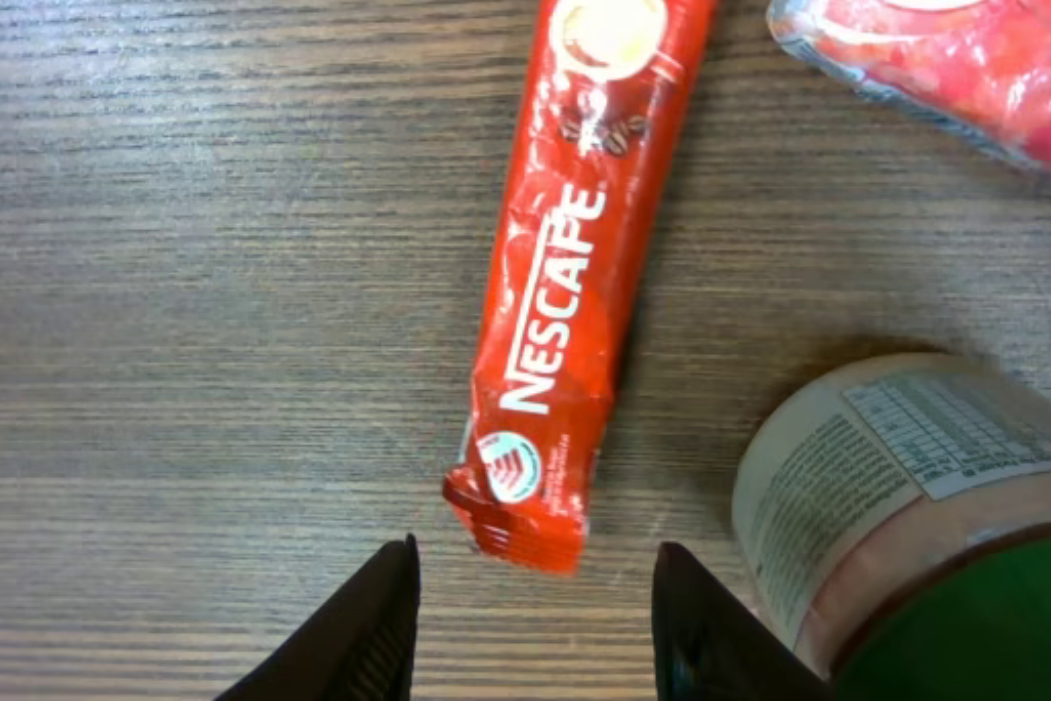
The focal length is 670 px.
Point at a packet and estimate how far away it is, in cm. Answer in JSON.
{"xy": [625, 17], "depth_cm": 11.0}
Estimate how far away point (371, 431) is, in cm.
15.0
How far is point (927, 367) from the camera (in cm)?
12.6
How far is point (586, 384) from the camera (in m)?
0.129
